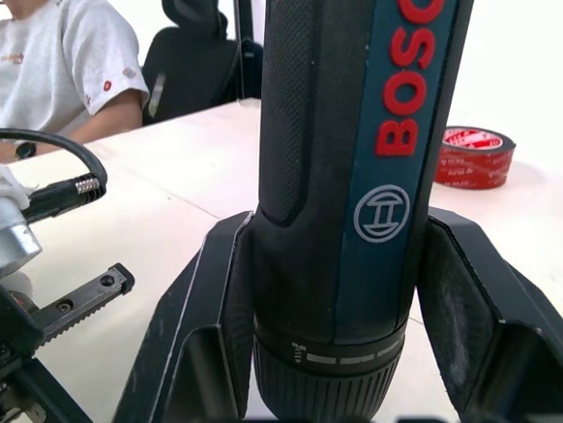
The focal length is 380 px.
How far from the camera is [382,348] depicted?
0.273ft

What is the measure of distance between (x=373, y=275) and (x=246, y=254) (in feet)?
0.09

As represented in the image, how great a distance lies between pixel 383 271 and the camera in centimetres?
7.4

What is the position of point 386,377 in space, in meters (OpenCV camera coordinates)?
(0.025, 0.040, 0.091)

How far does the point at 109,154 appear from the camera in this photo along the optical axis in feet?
1.72

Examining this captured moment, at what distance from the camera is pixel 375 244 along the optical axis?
0.07 metres

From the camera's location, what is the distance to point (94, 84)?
80.7 cm

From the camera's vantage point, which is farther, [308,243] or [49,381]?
[49,381]

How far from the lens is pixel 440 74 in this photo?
0.06 m

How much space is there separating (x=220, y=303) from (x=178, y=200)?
35.9 centimetres

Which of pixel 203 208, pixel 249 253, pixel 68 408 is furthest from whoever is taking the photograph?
pixel 203 208

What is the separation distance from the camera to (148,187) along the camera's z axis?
43.2 cm

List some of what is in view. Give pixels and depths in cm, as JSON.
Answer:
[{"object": "person", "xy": [57, 59], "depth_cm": 81.0}]

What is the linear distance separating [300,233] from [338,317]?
2.0 centimetres

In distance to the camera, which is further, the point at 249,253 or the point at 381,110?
the point at 249,253

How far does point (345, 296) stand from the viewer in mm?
74

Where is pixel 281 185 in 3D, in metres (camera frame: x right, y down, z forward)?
(0.000, -0.005, 0.070)

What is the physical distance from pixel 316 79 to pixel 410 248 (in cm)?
3.8
